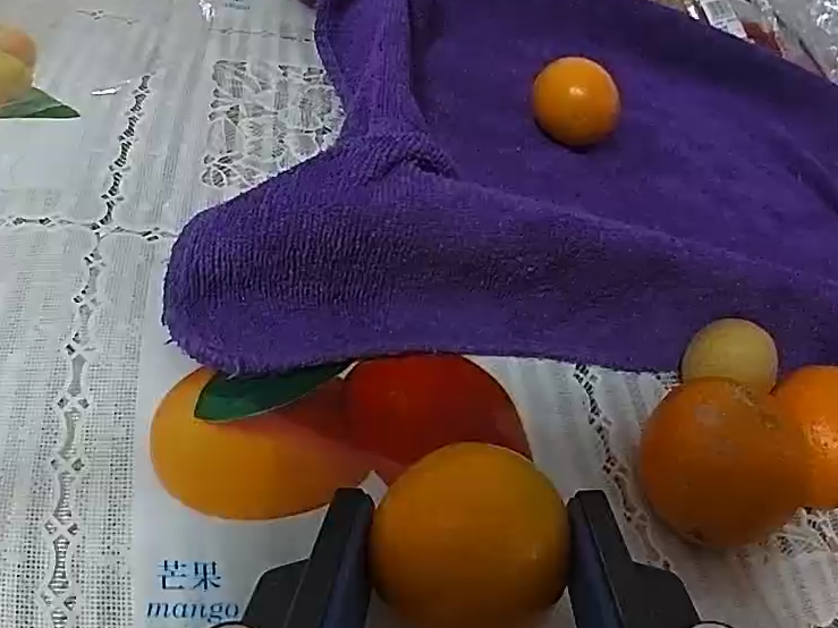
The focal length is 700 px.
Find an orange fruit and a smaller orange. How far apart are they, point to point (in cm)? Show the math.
Orange fruit: at (470, 535), depth ≈ 10.1 cm
Smaller orange: at (570, 95), depth ≈ 23.0 cm
Difference across the image ≈ 11.7 cm
Depth difference = 23.0 - 10.1 = 12.9 cm
Straight-line distance = √(difference across the image² + depth difference²) = √(11.7² + 12.9²) = 17.4 cm
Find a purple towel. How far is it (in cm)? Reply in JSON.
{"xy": [445, 228], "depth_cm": 14.7}
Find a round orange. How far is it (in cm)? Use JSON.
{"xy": [829, 402], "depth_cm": 16.3}
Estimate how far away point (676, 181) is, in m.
0.258
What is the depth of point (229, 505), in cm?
12.3
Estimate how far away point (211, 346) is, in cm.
13.7
